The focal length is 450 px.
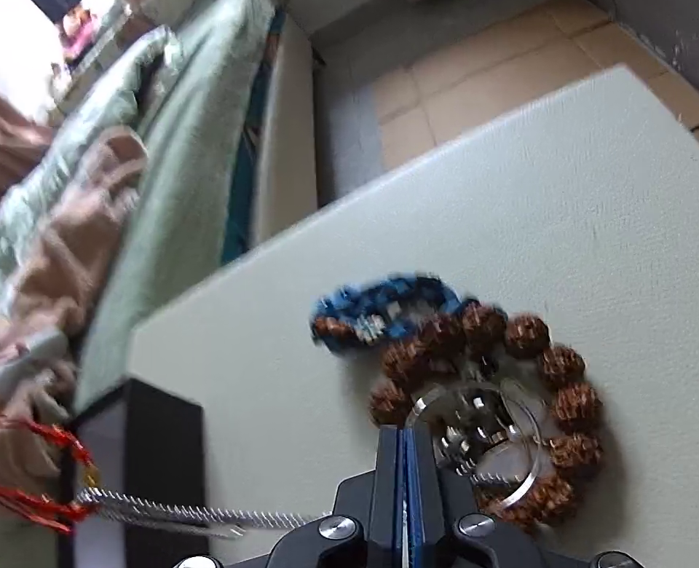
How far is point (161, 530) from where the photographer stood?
201mm

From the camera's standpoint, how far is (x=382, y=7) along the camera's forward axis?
4.811 ft

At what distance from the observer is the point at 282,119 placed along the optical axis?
93.7cm

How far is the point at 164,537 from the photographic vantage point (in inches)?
7.88

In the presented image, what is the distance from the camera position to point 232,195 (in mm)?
673

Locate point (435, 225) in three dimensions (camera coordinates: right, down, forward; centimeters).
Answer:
(4.5, -3.2, 23.5)

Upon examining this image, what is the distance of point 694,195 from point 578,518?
0.478 feet

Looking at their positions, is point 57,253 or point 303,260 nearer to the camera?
point 303,260

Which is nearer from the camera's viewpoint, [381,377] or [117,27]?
[381,377]

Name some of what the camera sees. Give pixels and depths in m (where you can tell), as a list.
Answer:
- silver chain (188, 517)
- table (647, 231): 0.161 m

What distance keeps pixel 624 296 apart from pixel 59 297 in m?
0.58

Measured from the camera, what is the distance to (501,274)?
197 mm

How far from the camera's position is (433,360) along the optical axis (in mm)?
173

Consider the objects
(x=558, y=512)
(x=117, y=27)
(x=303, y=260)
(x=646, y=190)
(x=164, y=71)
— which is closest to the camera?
(x=558, y=512)

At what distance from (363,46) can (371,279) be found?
1.47 metres

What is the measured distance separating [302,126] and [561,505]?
1038 millimetres

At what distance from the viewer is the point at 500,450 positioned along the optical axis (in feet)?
0.50

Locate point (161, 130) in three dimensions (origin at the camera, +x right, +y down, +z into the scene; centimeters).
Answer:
(-32.3, -26.3, 68.8)
